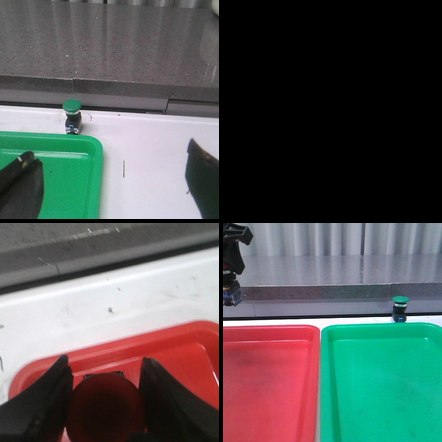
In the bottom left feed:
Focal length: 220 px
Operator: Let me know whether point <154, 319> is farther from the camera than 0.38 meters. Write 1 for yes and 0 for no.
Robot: 0
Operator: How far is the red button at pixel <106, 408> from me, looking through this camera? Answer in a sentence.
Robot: The camera is 0.102 meters from the red button at pixel <106, 408>.
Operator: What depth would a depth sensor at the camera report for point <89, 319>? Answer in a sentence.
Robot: It's about 0.302 meters away.
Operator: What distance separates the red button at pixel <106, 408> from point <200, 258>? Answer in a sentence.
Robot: My estimate is 0.307 meters.
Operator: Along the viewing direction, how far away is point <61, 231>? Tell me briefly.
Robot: Estimated at 0.234 meters.
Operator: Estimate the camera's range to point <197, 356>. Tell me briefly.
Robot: Close to 0.288 meters.
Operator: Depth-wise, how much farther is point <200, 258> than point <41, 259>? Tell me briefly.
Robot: Roughly 0.081 meters farther from the camera.
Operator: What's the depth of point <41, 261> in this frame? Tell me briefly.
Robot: Depth: 0.255 meters.
